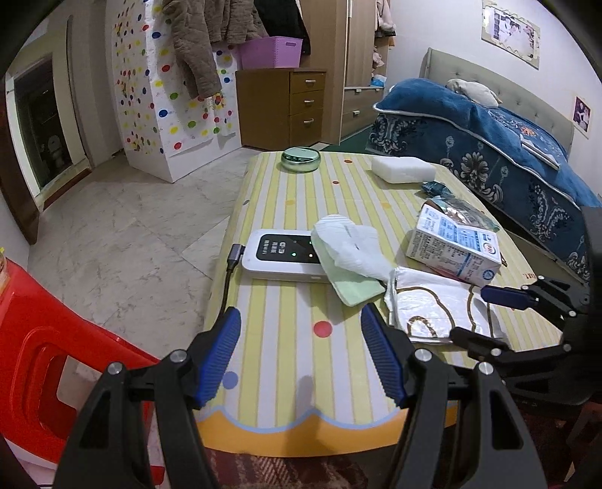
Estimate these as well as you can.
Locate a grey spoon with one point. grey spoon not found
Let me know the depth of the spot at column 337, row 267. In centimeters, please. 19.0
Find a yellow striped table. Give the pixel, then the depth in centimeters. column 297, row 353, 16.7 cm
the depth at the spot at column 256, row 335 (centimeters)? 17.6
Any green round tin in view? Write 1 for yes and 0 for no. 1
